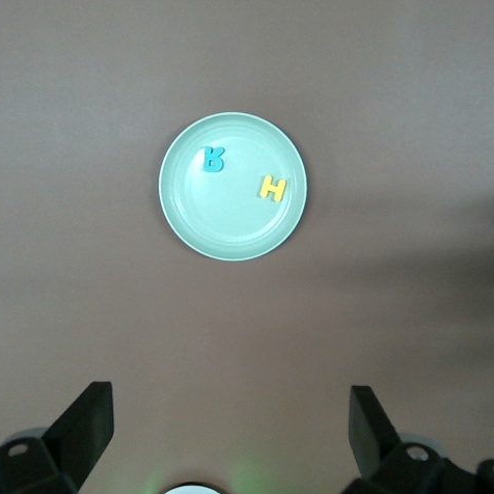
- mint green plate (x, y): <232, 232>
